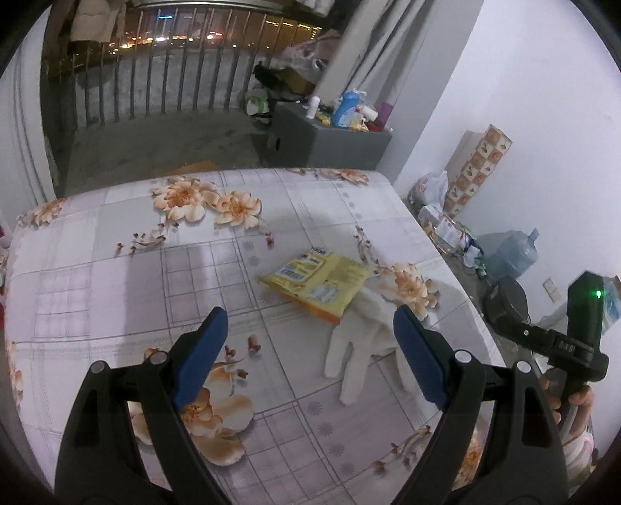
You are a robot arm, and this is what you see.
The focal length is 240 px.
Q1. Tell me: the spot at pixel column 114, row 253 or the spot at pixel column 216, row 122, which is nearer the camera?
A1. In the comparison between the spot at pixel column 114, row 253 and the spot at pixel column 216, row 122, the closer to the camera is the spot at pixel column 114, row 253.

Q2. Tell me: the spot at pixel column 422, row 286 or the spot at pixel column 321, row 353, which is nearer the camera?
A2. In the comparison between the spot at pixel column 422, row 286 and the spot at pixel column 321, row 353, the closer to the camera is the spot at pixel column 321, row 353.

Q3. Tell me: the spot at pixel column 133, row 132 or the spot at pixel column 197, row 86, which is nearer the camera?
A3. In the comparison between the spot at pixel column 133, row 132 and the spot at pixel column 197, row 86, the closer to the camera is the spot at pixel column 133, row 132.

